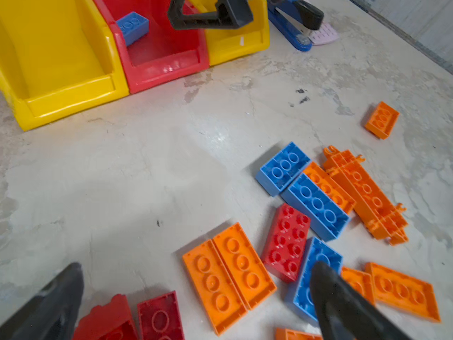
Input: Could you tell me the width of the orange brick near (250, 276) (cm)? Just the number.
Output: 3.3
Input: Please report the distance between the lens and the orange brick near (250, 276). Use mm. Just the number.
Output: 225
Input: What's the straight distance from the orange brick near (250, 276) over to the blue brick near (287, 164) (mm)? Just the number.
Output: 125
